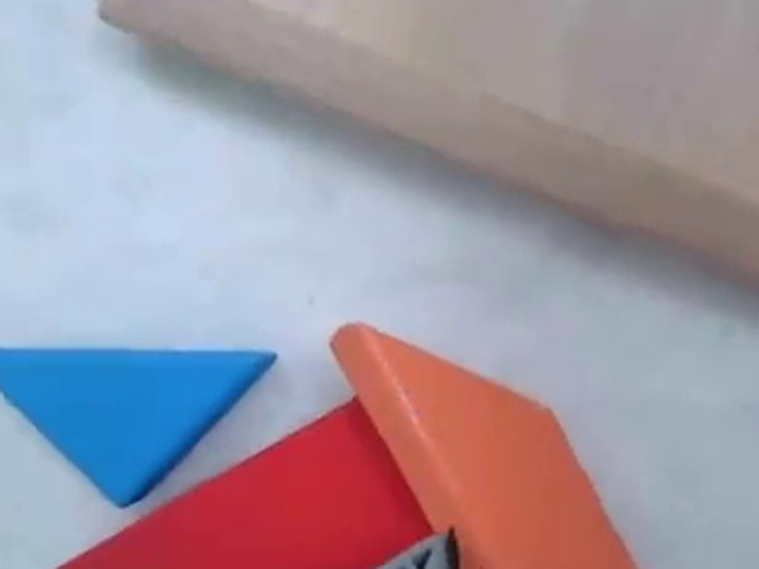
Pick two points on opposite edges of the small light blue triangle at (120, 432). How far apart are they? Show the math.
Physical size ≈ 2.6 cm
Edges: (120, 506), (121, 349)
Size in the image = √((121 − 120)² + (506 − 349)²) = 157 px
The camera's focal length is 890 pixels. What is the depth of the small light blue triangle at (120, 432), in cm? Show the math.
Depth = focal length × physical size ÷ size in the image = 890 × 2.6 ÷ 157 = 14.7 cm
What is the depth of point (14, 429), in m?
0.152
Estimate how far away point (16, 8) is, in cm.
14.3
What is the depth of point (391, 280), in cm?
14.3
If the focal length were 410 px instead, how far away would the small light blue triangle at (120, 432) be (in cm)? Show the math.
Depth = focal length × physical size ÷ size in the image = 410 × 2.6 ÷ 157 = 6.8 cm
